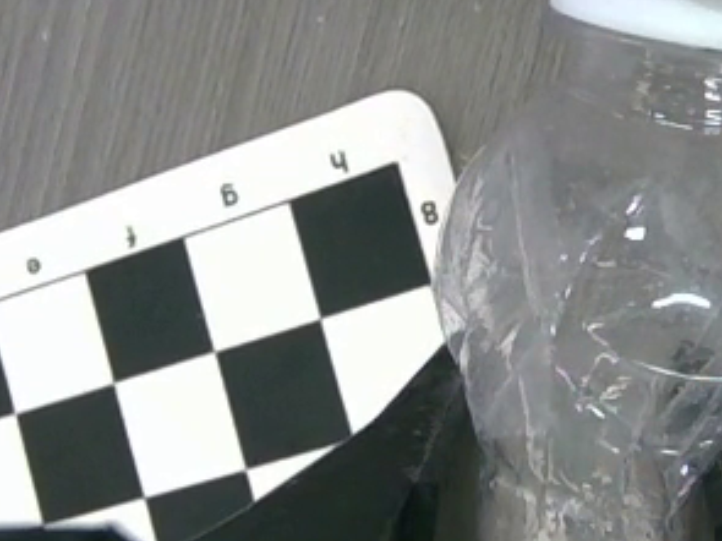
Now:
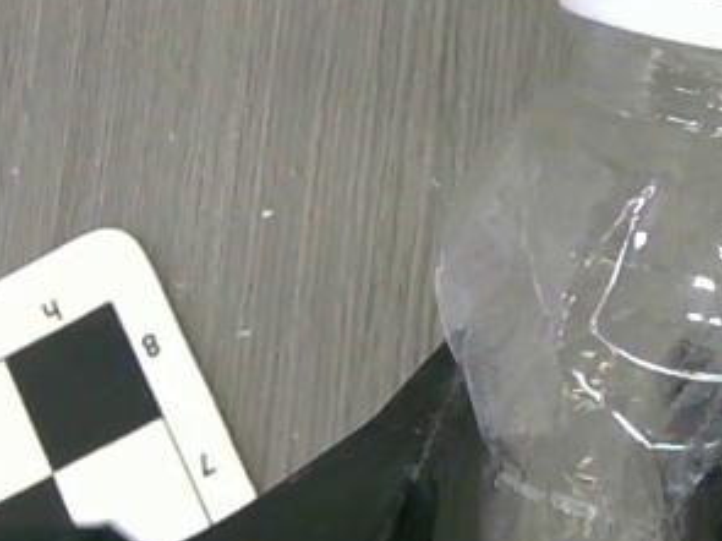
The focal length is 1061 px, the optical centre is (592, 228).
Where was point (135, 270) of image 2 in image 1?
[424, 135]
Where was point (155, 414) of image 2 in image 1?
[424, 280]
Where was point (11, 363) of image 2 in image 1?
[294, 206]
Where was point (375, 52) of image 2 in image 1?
out of view
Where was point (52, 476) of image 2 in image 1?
[319, 321]
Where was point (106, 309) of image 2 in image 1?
[391, 169]
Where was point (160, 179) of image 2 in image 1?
[459, 49]
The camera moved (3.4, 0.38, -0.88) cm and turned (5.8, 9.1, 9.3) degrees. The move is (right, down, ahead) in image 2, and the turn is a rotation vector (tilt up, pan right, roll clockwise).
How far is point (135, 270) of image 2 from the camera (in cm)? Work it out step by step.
Match in image 1: (424, 135)
Lens distortion: small
Corrected for the turn = (424, 135) rotated by (-5.8, -9.1, -9.3) degrees = (242, 284)
Parallax in x = 242 - 135 = 107 px
Pixels from centre = 242 - 592 = -350 px
Depth = (focal length * move right - pixels from centre * move ahead) / parallax = (1061 * 3.4 - (-350) * (-0.88)) / 107 = (3607.4 - 308) / 107 = 3299.4 / 107 = 30.8 cm
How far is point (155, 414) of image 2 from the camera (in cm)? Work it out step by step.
Match in image 1: (424, 280)
Lens distortion: small
Corrected for the turn = (424, 280) rotated by (-5.8, -9.1, -9.3) degrees = (263, 435)
Parallax in x = 263 - 155 = 108 px
Pixels from centre = 263 - 592 = -329 px
Depth = (focal length * move right - pixels from centre * move ahead) / parallax = (1061 * 3.4 - (-329) * (-0.88)) / 108 = (3607.4 - 289.52) / 108 = 3317.88 / 108 = 30.7 cm
